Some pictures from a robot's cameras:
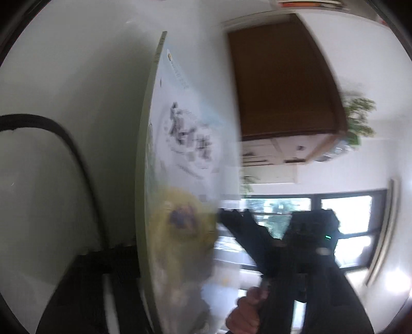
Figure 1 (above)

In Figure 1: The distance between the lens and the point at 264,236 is 15.1 centimeters.
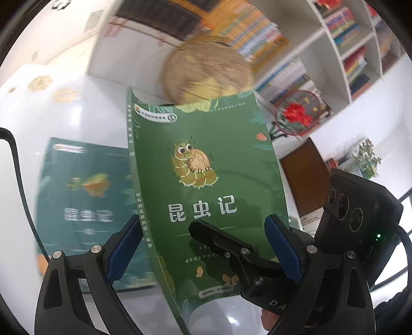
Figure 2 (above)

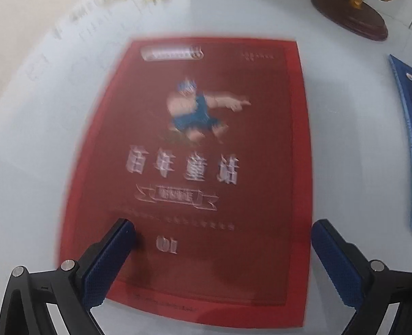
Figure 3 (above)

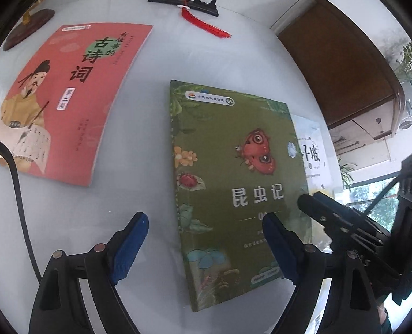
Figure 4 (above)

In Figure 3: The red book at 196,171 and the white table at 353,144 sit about 12.8 centimeters from each other.
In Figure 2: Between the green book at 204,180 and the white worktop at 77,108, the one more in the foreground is the green book.
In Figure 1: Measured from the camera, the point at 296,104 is 28.1 centimeters away.
